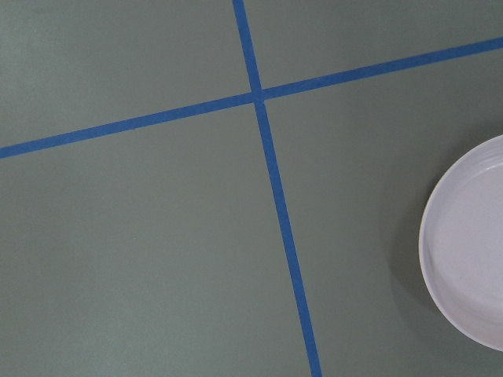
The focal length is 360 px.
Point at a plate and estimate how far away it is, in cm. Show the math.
Location: (461, 223)
Endpoints: (460, 158), (460, 331)
Size in pixels = 331 − 158 = 173 px
True size ≈ 15.2 cm
Depth = focal length × true size ÷ size in pixels = 360 × 15.2 ÷ 173 = 31.6 cm
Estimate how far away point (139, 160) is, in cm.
34.9
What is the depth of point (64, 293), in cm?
35.6
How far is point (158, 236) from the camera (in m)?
0.352
